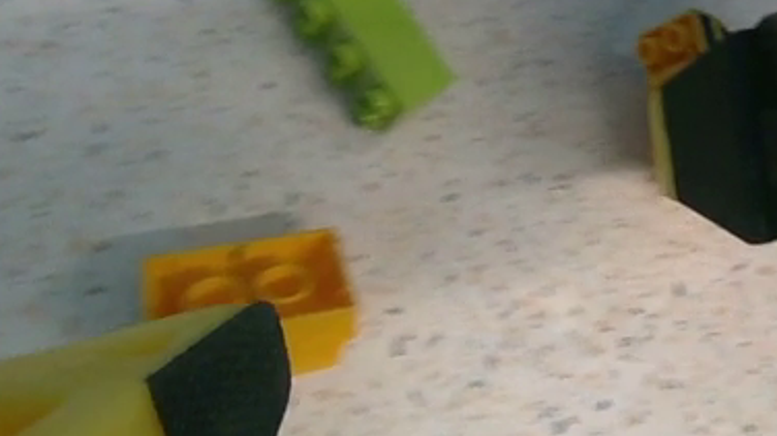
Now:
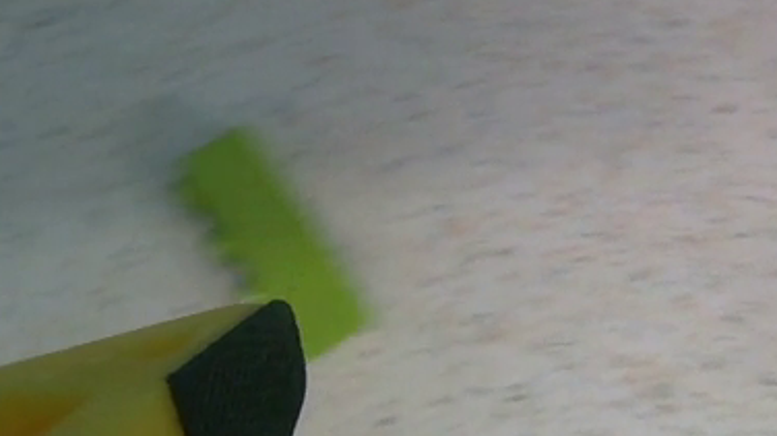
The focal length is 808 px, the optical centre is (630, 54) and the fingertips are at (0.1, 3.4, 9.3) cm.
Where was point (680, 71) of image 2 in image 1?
out of view
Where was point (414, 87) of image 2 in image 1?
out of view
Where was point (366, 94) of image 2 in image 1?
out of view
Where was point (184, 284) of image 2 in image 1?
[269, 63]
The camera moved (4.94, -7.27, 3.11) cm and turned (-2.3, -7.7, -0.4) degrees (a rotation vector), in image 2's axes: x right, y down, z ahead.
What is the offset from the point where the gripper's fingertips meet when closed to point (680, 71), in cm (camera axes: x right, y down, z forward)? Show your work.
Match in image 1: out of view, so can't triangulate
Depth ≈ 30.2 cm
Right of the camera = (x − centre x) × depth ÷ focal length = (680 − 630) × 30.2 ÷ 808 = 1.9 cm
Down from the camera = (y − centre y) × depth ÷ focal length = (71 − 54) × 30.2 ÷ 808 = 0.6 cm
Offset = (right, down, depth) − fingertips = (1.9, 0.6, 30.2) − (0.1, 3.4, 9.3) = (1.8, -2.8, 20.9) cm
Between the fingers? no
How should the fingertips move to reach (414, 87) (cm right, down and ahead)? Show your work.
Match in image 1: out of view, so can't triangulate
Depth ≈ 26.4 cm
Right of the camera = (x − centre x) × depth ÷ focal length = (414 − 630) × 26.4 ÷ 808 = -7.1 cm
Down from the camera = (y − centre y) × depth ÷ focal length = (87 − 54) × 26.4 ÷ 808 = 1.1 cm
Offset = (right, down, depth) − fingertips = (-7.1, 1.1, 26.4) − (0.1, 3.4, 9.3) = (-7.2, -2.3, 17.1) cm
Between the fingers? no
